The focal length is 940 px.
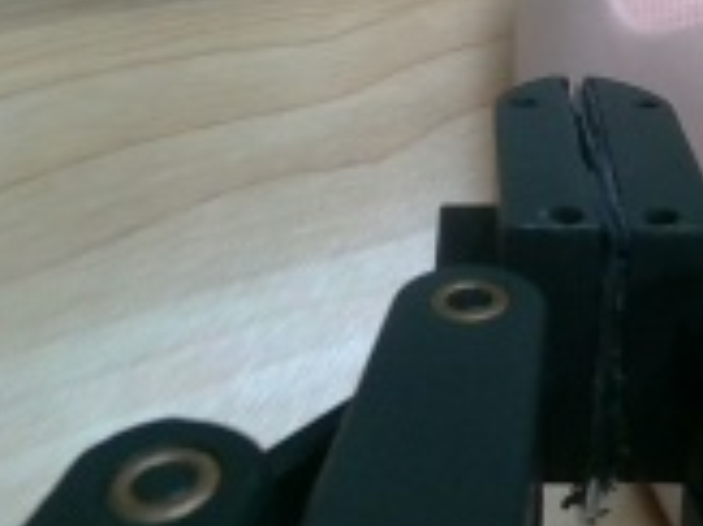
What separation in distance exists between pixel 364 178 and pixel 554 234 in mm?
87

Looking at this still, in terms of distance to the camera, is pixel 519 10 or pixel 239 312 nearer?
pixel 239 312

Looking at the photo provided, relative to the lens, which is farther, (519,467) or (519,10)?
(519,10)

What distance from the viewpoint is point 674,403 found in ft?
0.27

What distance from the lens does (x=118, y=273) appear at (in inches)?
6.05

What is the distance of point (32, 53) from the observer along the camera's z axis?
16.7cm

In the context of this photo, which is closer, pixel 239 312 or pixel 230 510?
pixel 230 510

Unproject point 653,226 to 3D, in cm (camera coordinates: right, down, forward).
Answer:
(2.7, -0.3, 8.1)

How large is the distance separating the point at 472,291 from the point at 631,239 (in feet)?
0.05

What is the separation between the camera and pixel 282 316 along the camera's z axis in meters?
0.15

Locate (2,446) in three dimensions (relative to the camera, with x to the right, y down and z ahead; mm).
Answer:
(-47, 25, 141)

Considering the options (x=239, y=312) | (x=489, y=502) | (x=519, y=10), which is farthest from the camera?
(x=519, y=10)

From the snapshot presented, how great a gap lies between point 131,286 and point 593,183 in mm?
86

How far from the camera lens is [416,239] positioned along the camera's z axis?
0.535ft

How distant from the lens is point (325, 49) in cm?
17.7

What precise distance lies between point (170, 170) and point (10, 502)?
55 mm

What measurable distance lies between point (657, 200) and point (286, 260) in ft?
0.27

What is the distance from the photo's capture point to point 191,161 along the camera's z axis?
16.3 cm

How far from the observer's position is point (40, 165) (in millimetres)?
159

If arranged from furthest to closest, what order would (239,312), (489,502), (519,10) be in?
(519,10) > (239,312) > (489,502)

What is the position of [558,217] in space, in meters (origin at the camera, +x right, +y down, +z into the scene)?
(0.019, -0.004, 0.085)

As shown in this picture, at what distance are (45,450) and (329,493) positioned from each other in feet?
0.30

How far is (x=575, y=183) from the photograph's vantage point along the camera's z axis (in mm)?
89
